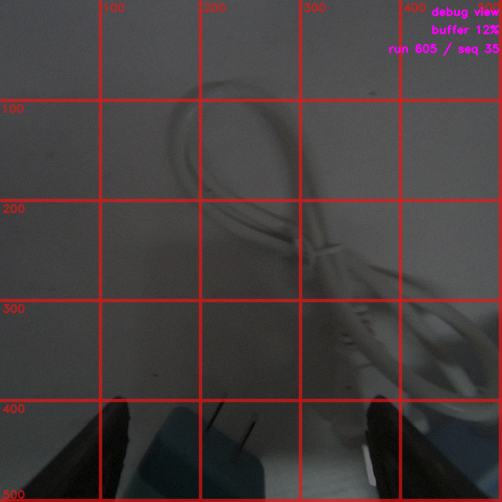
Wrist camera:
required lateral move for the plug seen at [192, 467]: left
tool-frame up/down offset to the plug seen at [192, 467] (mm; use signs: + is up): -12
